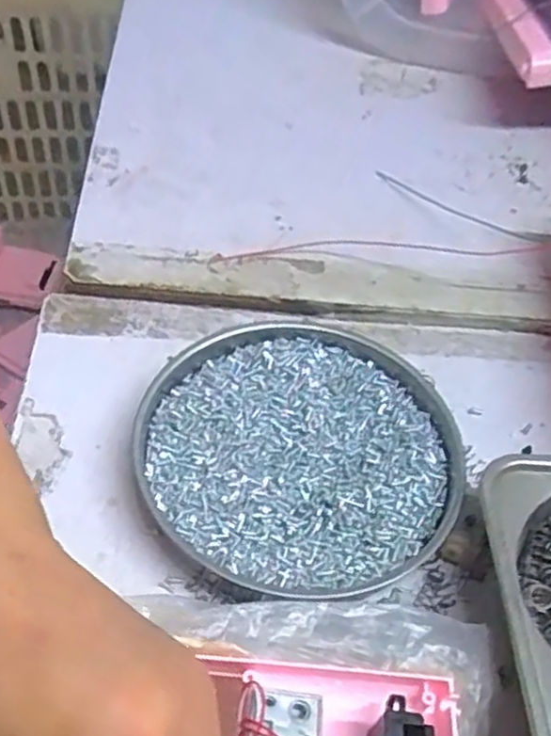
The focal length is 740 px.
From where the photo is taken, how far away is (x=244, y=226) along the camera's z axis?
0.424 metres

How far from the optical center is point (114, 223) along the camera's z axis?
41.7 centimetres

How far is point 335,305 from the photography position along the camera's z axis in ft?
1.290

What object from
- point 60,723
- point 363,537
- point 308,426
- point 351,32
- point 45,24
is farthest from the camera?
point 45,24

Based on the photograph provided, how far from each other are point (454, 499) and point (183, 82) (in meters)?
0.335

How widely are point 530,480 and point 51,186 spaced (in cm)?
123.1

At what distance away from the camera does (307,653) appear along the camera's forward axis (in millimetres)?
245

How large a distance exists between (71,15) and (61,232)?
1.241 feet

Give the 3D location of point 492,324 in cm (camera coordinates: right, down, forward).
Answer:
(11.2, -2.0, 40.1)

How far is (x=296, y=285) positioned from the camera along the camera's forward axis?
39.9cm

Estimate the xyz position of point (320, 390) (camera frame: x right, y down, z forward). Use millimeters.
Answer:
(20, 12, 344)

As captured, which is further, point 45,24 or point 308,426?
point 45,24

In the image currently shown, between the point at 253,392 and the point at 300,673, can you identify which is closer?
the point at 300,673

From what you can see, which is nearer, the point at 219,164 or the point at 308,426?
the point at 308,426

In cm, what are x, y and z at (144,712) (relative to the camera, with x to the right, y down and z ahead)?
(-2.9, 7.5, 15.2)

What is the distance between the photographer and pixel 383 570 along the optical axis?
0.285 metres

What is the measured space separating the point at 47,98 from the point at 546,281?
1045mm

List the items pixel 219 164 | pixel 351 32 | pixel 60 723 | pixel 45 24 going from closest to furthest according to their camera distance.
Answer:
pixel 60 723, pixel 219 164, pixel 351 32, pixel 45 24

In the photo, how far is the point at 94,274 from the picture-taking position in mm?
384

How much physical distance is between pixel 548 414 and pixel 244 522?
166 mm

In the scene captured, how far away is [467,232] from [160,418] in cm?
20.8

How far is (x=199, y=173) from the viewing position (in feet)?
1.451

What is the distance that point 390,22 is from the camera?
538mm
